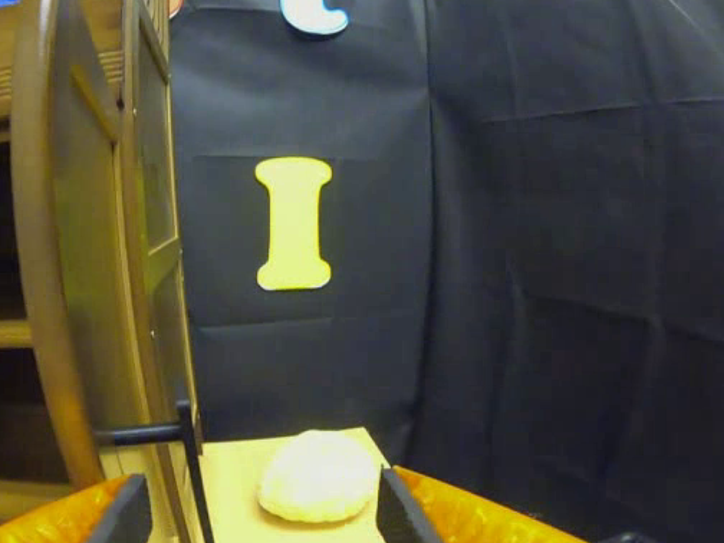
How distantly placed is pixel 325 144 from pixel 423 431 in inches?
36.58

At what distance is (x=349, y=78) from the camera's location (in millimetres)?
1076

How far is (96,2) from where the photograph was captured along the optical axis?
314mm

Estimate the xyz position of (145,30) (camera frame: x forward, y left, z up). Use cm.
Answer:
(42.9, 23.6, 32.7)

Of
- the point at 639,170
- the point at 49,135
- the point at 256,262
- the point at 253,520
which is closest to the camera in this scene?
the point at 49,135

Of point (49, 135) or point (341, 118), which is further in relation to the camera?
point (341, 118)

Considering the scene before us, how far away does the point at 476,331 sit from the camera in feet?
3.659

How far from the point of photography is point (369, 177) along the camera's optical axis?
112.4 cm

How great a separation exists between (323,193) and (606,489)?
979 millimetres

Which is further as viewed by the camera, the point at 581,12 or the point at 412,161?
the point at 412,161

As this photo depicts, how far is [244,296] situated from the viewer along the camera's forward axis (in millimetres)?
1019

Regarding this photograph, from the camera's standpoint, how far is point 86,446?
115 millimetres

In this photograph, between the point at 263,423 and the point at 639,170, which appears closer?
the point at 639,170

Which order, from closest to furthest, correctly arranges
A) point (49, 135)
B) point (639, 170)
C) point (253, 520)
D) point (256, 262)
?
point (49, 135) → point (253, 520) → point (639, 170) → point (256, 262)

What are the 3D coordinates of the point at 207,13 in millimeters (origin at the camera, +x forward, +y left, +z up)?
(909, 335, 716)

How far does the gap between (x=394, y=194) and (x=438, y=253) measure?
0.217 metres

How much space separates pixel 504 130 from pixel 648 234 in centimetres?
44.6

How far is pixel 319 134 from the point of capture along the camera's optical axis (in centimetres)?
105.7

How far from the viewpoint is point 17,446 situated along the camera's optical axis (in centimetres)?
54.0

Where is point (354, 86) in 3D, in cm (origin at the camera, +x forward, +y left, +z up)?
(108.4, 0.0, 52.7)

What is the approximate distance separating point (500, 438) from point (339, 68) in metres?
1.102

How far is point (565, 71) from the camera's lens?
812 mm

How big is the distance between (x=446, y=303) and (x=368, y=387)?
12.57 inches
